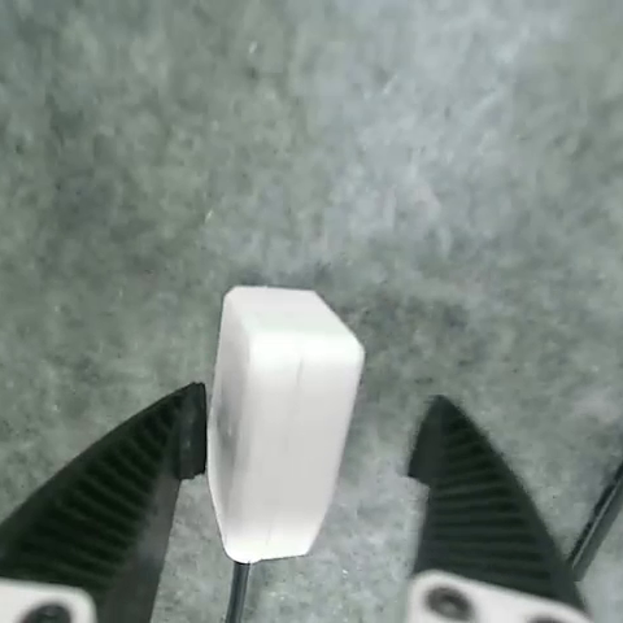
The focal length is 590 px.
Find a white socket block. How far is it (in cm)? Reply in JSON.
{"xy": [280, 415], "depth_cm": 11.0}
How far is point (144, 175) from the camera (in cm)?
12.9
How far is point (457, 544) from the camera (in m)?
0.084
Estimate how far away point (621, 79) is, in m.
0.120
